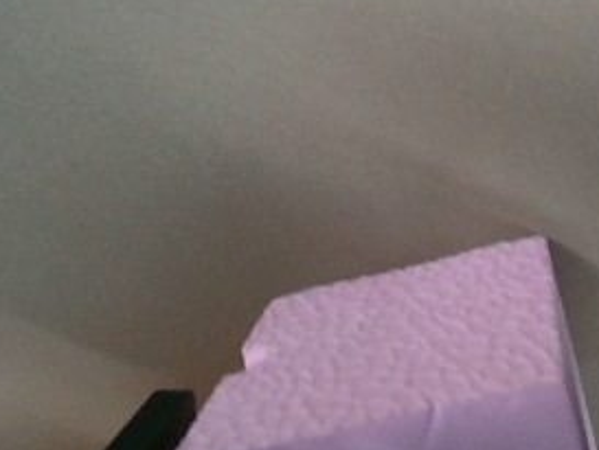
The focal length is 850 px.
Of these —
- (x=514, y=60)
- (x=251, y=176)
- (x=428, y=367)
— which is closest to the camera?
(x=428, y=367)

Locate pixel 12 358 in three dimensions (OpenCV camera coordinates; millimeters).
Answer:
(-62, 29, 208)

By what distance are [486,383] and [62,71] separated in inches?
4.33

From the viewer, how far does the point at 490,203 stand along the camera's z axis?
17.2 cm

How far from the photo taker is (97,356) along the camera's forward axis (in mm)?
203

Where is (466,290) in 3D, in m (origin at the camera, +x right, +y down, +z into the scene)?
(0.031, 0.012, 0.158)

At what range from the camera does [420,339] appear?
144 millimetres

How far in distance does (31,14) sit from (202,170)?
0.046 meters

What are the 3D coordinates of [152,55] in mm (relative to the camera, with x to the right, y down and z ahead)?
(-29, -34, 177)

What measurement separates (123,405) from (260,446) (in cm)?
8.4

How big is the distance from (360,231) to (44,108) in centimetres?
7.0

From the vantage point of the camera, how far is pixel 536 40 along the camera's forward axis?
15.8 centimetres

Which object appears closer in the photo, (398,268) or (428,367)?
(428,367)

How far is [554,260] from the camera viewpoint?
0.173 metres

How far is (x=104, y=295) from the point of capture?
0.198 meters

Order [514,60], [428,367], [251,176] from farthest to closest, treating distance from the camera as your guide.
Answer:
[251,176]
[514,60]
[428,367]

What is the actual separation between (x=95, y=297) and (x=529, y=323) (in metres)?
0.101

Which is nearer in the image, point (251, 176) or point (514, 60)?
point (514, 60)

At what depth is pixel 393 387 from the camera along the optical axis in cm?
13.2

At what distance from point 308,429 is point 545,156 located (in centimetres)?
7.4

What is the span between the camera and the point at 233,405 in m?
0.145

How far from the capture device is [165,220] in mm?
189
